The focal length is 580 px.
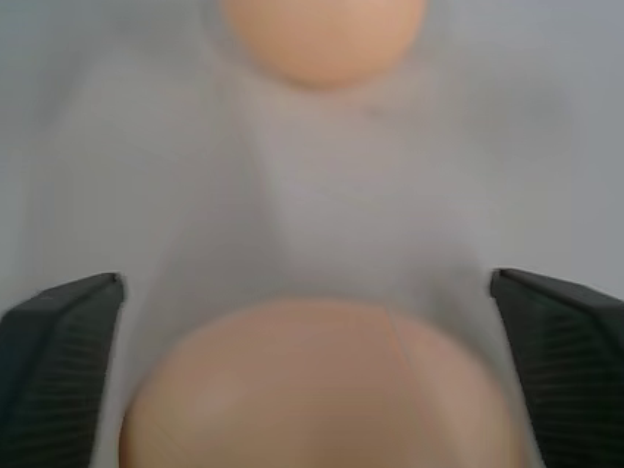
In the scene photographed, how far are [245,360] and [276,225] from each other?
1.85 inches

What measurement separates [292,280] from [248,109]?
0.144ft

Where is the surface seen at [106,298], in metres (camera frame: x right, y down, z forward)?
(-0.030, 0.009, 0.083)

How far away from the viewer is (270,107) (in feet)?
0.432

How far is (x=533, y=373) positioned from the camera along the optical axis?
8.2cm

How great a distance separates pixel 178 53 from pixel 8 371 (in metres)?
0.098

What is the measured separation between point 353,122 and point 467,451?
7.8cm

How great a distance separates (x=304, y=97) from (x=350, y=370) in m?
0.077

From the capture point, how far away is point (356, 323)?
0.081 m

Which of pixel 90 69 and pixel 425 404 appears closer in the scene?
pixel 425 404

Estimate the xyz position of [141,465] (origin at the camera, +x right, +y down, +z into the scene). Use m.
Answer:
(-0.022, 0.030, 0.072)

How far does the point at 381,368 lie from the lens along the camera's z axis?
0.074 m

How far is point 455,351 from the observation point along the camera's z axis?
0.083 m

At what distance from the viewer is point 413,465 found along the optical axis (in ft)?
0.221

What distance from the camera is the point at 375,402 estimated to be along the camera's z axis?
0.071 m

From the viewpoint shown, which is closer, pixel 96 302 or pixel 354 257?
pixel 96 302

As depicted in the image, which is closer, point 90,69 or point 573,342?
point 573,342

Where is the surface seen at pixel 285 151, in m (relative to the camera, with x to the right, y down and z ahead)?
(-0.006, -0.018, 0.126)

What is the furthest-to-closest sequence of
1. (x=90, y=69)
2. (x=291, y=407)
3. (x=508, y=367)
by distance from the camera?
(x=90, y=69)
(x=508, y=367)
(x=291, y=407)

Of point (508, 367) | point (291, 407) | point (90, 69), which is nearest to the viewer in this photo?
point (291, 407)

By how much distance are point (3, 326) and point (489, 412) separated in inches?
2.46

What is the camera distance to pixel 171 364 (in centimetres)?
7.9

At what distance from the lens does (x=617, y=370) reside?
0.067m
